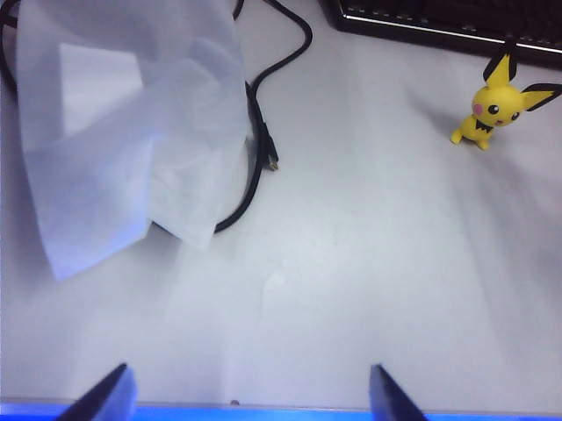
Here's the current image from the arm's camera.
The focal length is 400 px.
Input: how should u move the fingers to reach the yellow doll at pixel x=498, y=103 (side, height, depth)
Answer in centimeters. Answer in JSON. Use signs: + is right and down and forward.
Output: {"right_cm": 15.0, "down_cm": -1.2, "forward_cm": 21.2}
